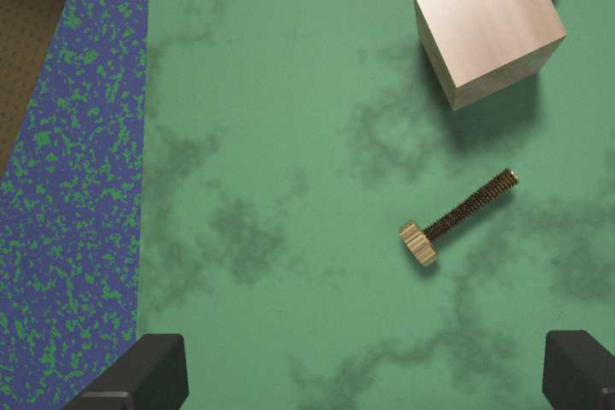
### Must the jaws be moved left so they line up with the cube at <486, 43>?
Nope.

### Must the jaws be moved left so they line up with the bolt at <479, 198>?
Nope.

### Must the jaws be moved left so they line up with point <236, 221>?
Yep.

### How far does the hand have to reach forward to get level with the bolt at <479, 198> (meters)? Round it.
~0.08 m.

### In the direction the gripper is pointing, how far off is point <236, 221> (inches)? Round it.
~4 in.

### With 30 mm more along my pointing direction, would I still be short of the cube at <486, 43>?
Yep.

